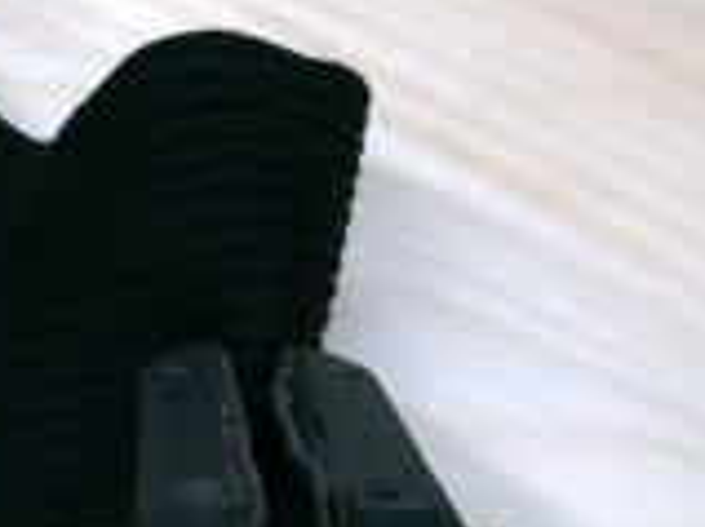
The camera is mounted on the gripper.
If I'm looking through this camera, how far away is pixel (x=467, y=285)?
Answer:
16.3 cm.
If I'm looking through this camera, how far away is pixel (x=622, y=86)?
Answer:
18.5 cm.
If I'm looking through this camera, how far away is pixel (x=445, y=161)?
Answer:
17.3 cm.
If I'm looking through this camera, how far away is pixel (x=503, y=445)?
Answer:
15.1 cm.
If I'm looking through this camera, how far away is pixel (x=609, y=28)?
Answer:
19.1 cm.
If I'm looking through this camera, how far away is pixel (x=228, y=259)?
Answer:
10.9 cm.
